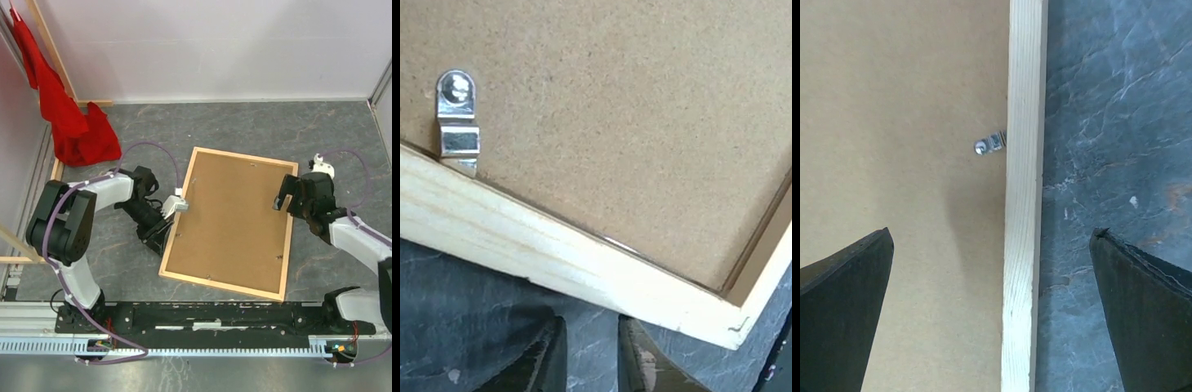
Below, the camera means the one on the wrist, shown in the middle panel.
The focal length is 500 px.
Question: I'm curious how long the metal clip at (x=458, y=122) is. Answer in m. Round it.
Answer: 0.02 meters

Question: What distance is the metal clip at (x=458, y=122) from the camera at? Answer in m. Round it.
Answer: 0.10 meters

